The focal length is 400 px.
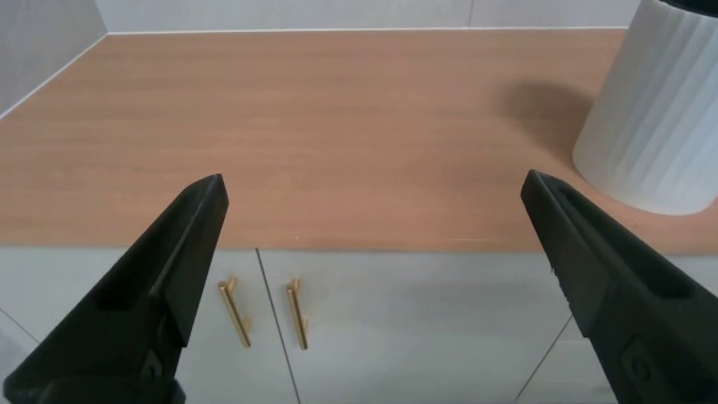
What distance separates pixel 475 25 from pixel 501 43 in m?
0.079

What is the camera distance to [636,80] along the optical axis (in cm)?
38.4

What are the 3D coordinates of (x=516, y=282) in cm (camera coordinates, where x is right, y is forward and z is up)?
(18.4, 46.7, -9.4)

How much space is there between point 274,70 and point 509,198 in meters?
0.478

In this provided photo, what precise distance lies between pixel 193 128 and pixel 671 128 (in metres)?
0.569

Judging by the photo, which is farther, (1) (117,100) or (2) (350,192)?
(1) (117,100)

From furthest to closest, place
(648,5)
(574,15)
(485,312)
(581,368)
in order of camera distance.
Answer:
(574,15) > (581,368) > (485,312) > (648,5)

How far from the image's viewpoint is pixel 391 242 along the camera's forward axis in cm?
41.0

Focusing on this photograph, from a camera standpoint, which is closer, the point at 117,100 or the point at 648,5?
the point at 648,5

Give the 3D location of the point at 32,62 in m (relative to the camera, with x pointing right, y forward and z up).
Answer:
(-0.563, 0.655, 0.241)

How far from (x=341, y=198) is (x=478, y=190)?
0.160 meters

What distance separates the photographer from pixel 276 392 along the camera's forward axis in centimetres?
78.9

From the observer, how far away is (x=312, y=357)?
0.649 meters

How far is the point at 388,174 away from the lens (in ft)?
1.605

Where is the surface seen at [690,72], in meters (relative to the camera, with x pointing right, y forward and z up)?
(0.287, 0.346, 0.113)

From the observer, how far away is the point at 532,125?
57.5 centimetres

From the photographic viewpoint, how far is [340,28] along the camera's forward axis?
862mm

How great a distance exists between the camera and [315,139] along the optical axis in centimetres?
54.4

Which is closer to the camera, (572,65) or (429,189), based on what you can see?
(429,189)

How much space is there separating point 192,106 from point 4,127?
0.282 m

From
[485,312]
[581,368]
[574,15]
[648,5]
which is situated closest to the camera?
[648,5]

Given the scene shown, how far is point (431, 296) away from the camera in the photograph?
492 mm

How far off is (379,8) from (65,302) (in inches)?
30.22
